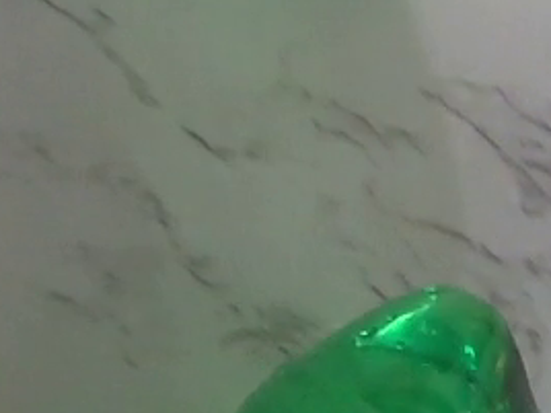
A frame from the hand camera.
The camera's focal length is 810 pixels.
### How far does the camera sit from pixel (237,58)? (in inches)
Depth: 5.4 inches.

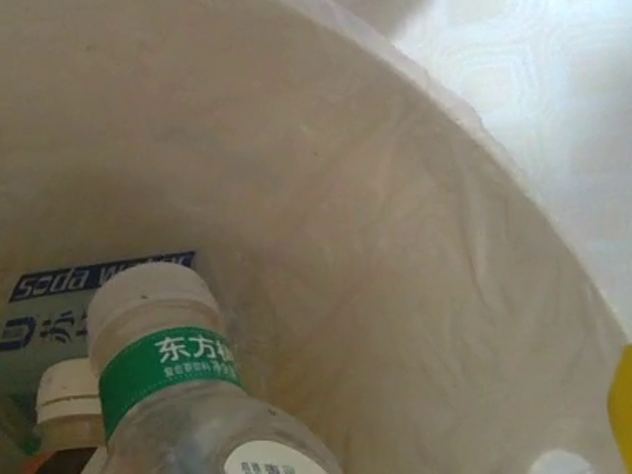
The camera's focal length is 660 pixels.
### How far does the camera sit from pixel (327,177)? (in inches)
Depth: 9.1 inches.

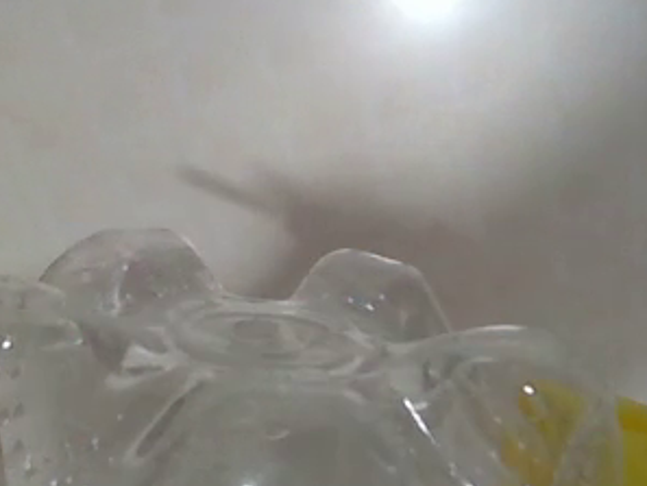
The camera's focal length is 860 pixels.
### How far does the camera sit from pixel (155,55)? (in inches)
Depth: 16.8 inches.

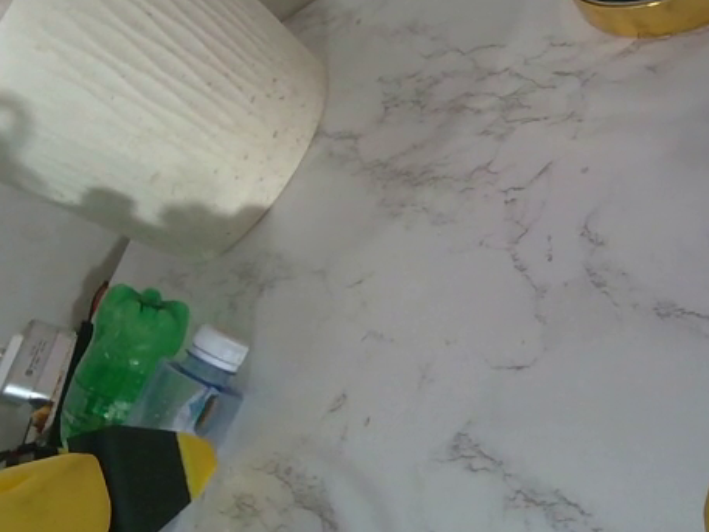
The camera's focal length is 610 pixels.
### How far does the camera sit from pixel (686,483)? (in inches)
Depth: 7.0 inches.

